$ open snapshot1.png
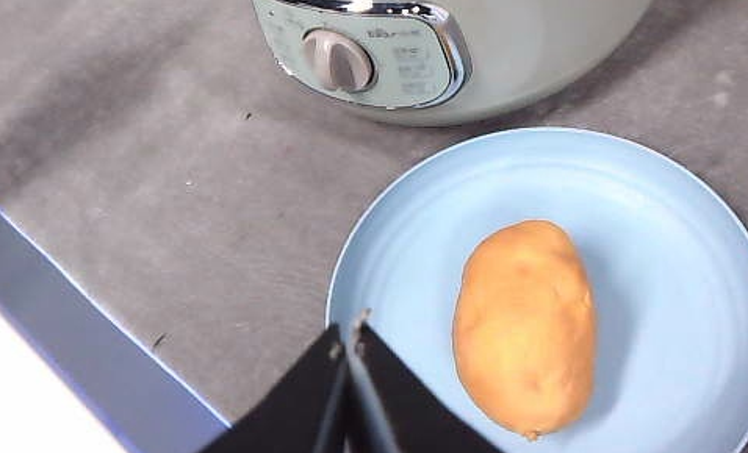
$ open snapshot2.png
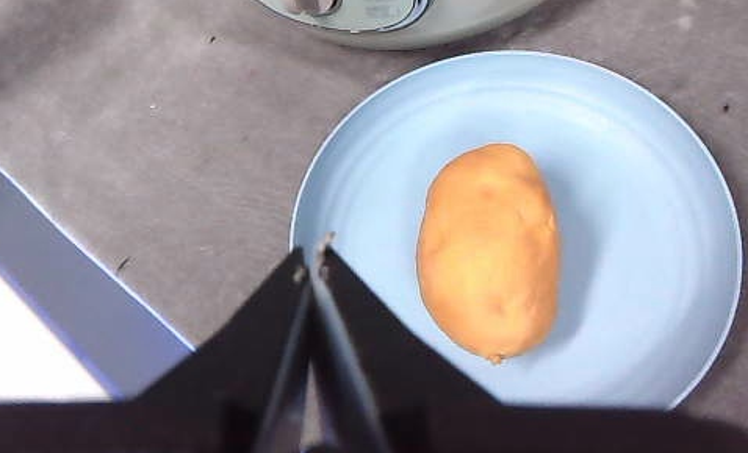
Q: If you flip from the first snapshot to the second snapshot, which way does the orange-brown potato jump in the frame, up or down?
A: up
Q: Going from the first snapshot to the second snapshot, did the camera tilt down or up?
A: down
